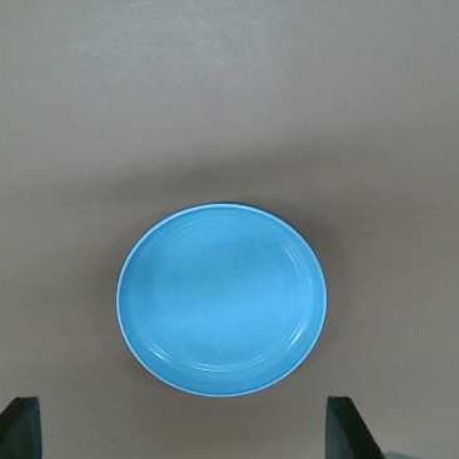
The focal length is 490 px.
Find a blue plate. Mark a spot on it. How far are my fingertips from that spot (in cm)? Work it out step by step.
Where the fingertips would meet: pixel (184, 407), depth ≈ 16.4 cm
Blue plate: pixel (220, 288), depth ≈ 47.1 cm
Ahead = object depth - fingertip depth = 47.1 - 16.4 = 30.7 cm
Right of the fingertips ≈ 1.6 cm
Down from the fingertips ≈ 0.0 cm
Distance = sqrt(ahead^2 + right^2 + down^2) = sqrt(30.7^2 + 1.6^2 + 0.0^2) = 30.7 cm
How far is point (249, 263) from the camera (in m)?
0.465
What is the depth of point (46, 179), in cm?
44.6
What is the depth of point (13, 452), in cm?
12.9
